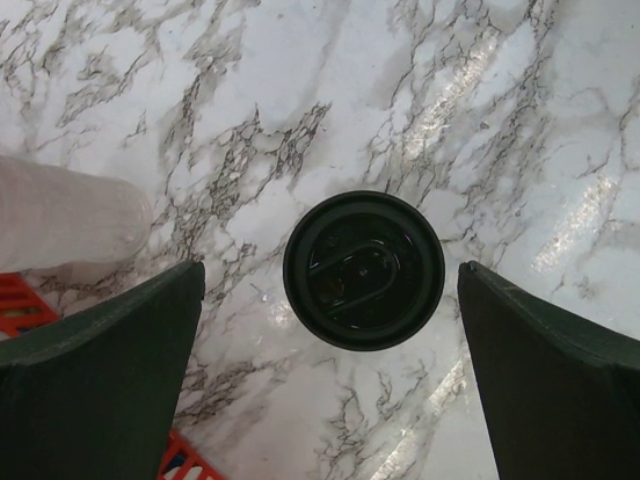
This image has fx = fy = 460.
TCP lateral offset to the black lid at [364, 256] = right 15 millimeters
